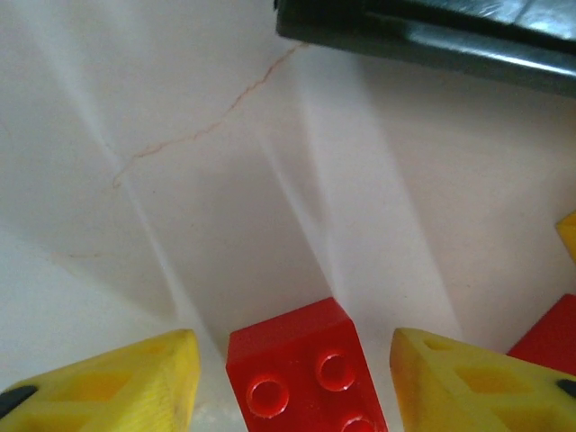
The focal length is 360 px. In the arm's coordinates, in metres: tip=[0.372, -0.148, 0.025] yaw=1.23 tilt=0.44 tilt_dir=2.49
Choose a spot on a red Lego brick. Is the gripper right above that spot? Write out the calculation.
Red Lego brick: pixel (297, 368)
Spot straight below the gripper: (294, 347)
Error right in the picture ≈ -0.001 m
Error up in the picture ≈ 0.000 m
Picture right, in the arm's axes = (cos(yaw), sin(yaw)) = (cos(1.23), sin(1.23)) = (0.334, 0.942)
Picture up, in the arm's axes = (-sin(yaw), cos(yaw)) = (-0.942, 0.334)
Move = error right × picture right + error up × picture up = -0.001 × (0.334, 0.942) + 0.000 × (-0.942, 0.334) = (0.000, -0.001) m
New position = tip + move = (0.372, -0.148) + (0.000, -0.001) = (0.372, -0.149) m
Distance to move = √(0.000² + (-0.001)²) = 0.001 m
Lined up (within 0.02 m)? 0.001 < 0.02, so yes
